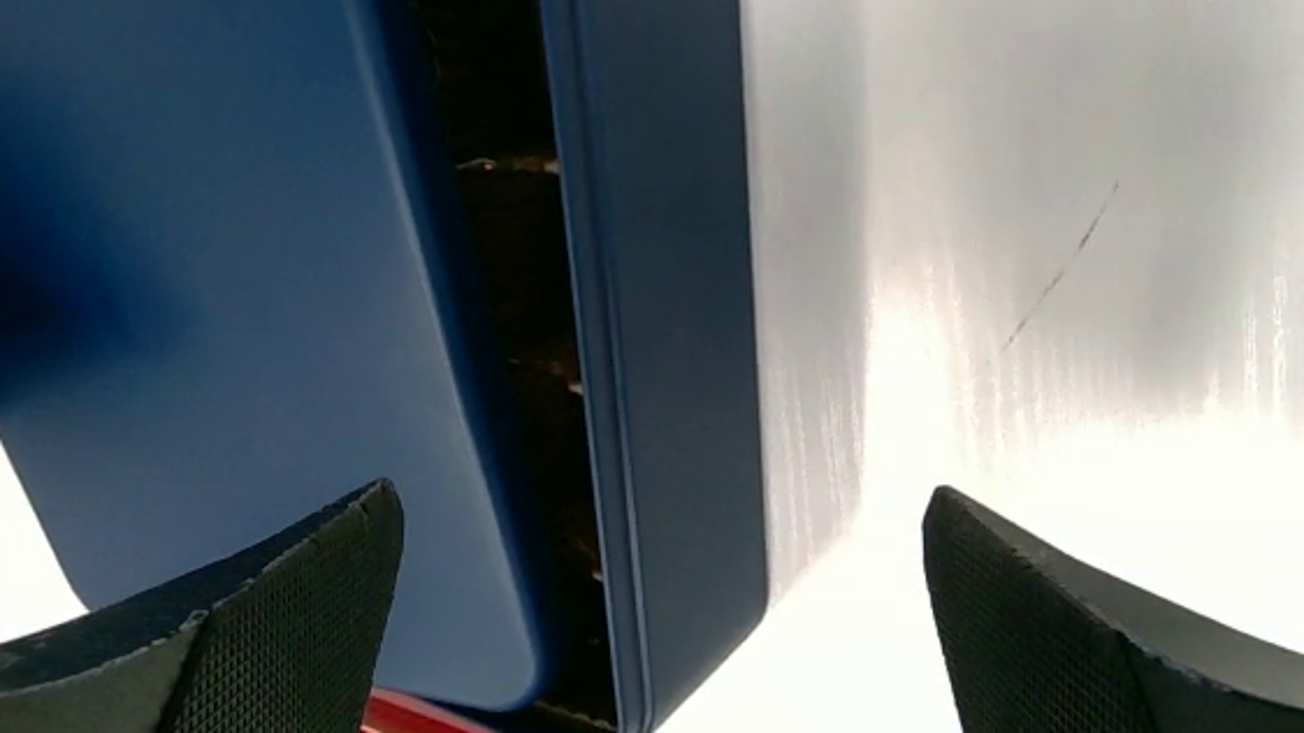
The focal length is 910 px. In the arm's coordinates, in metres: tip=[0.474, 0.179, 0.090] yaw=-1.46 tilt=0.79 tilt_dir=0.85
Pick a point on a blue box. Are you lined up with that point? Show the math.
Blue box: at (674, 263)
Where the gripper would land if lowered straight down: (841, 399)
Offset right in the image ≈ -0.021 m
Offset up in the image ≈ 0.034 m
Image right, in the arm's axes = (cos(yaw), sin(yaw)) = (cos(-1.46), sin(-1.46)) = (0.111, -0.994)
Image up, in the arm's axes = (-sin(yaw), cos(yaw)) = (0.994, 0.111)
Move = offset right × image right + offset up × image up = -0.021 × (0.111, -0.994) + 0.034 × (0.994, 0.111) = (0.031, 0.025) m
Target = tip + move = (0.474, 0.179) + (0.031, 0.025) = (0.505, 0.204) m
Length of the move = √(0.031² + 0.025²) = 0.040 m
Lined up (within 0.02 m)? 0.040 ≥ 0.02, so no
